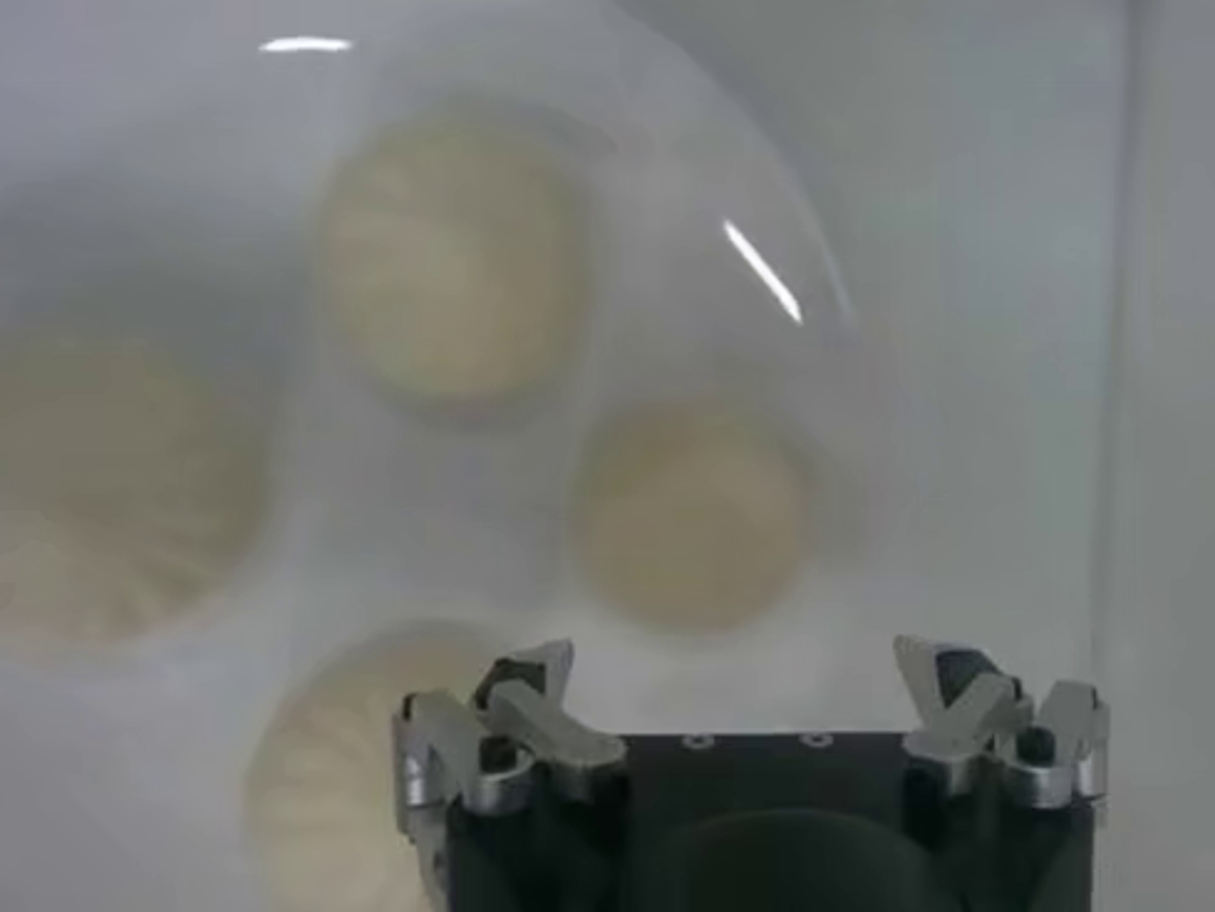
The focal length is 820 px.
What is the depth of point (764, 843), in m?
0.133
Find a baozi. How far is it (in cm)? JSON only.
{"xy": [695, 514], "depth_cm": 29.4}
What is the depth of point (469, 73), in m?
0.247
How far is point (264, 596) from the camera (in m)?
0.237
